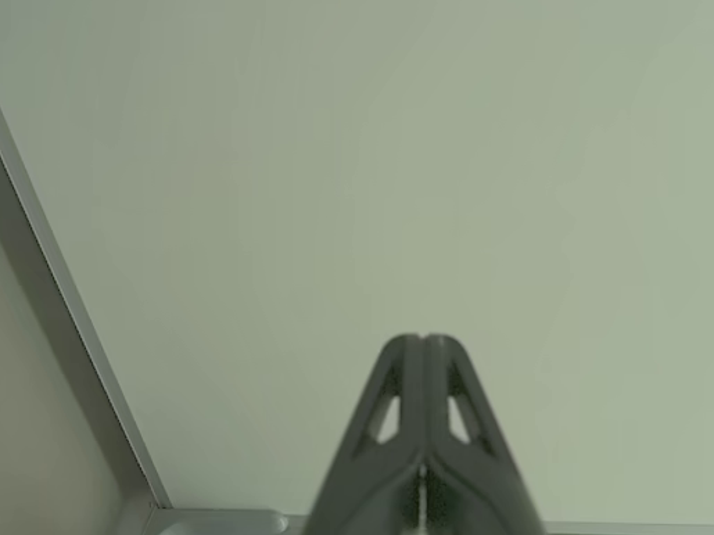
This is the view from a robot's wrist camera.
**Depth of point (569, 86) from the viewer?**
That's 54.4 cm.

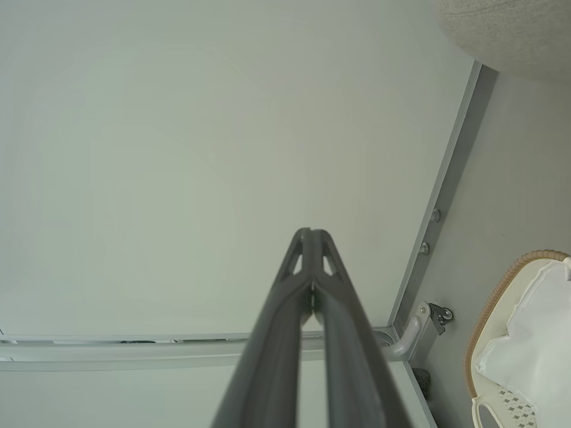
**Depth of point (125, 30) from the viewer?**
That's 51.4 cm.

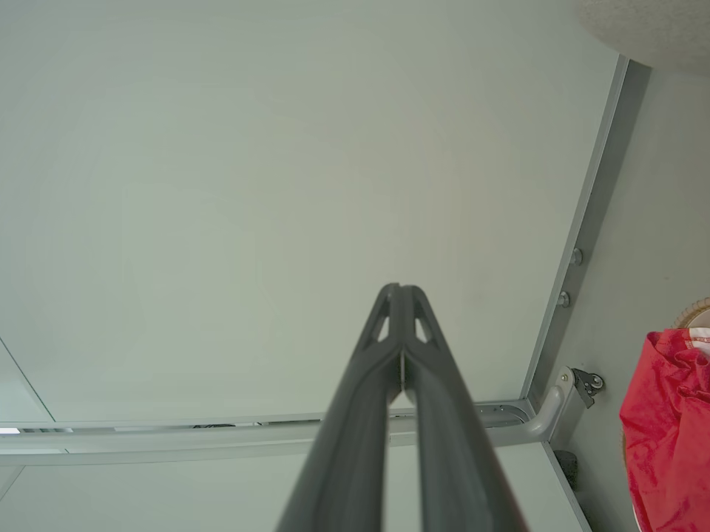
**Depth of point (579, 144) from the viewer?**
That's 58.8 cm.

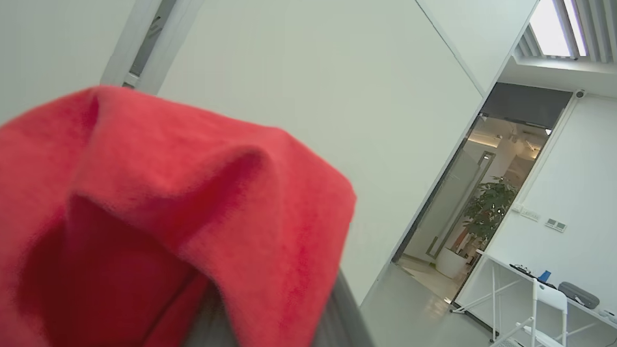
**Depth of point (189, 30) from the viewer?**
That's 52.0 cm.

